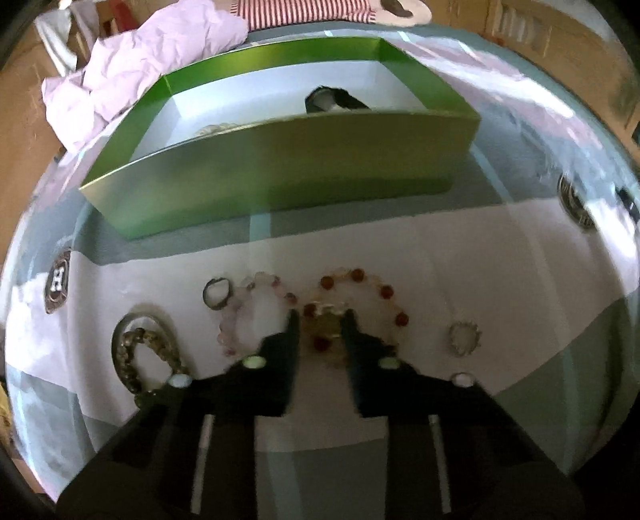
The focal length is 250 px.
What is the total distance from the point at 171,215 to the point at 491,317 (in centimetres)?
22.7

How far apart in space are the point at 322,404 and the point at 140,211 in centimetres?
17.2

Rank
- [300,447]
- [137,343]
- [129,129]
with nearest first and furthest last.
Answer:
1. [300,447]
2. [137,343]
3. [129,129]

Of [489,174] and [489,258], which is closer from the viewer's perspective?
[489,258]

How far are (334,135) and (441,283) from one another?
10.7 cm

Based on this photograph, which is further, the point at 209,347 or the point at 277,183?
the point at 277,183

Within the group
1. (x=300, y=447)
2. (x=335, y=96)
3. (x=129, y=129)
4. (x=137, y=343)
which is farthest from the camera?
(x=335, y=96)

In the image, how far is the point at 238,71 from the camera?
0.223 metres

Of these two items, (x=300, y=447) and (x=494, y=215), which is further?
(x=494, y=215)

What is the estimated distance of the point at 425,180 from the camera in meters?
0.158

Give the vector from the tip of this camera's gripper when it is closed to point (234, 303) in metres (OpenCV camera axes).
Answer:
(-0.051, -0.005, 0.008)

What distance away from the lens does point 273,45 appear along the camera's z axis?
204 mm

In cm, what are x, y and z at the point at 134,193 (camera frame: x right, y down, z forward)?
(-12.2, -4.0, 12.5)

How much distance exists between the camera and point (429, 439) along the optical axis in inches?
1.79

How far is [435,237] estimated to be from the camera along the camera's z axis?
15.4cm

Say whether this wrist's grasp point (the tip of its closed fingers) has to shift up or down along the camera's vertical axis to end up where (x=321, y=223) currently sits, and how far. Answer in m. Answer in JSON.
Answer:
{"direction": "up", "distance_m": 0.055}

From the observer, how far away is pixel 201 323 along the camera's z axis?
133 mm

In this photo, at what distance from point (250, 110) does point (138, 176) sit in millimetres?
174

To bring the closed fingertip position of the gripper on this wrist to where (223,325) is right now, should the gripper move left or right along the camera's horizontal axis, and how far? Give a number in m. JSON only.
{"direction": "left", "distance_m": 0.057}

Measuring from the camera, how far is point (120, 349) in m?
0.121

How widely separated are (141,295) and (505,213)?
0.959 ft

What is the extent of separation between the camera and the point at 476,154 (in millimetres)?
195

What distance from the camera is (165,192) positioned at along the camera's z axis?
0.432ft

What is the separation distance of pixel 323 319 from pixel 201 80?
0.303 m

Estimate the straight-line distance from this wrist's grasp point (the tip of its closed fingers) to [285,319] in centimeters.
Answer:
1.9

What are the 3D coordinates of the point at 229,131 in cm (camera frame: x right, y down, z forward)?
(-4.5, -6.1, 10.6)

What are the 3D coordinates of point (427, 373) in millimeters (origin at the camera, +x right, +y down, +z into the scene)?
(59, 65, 114)
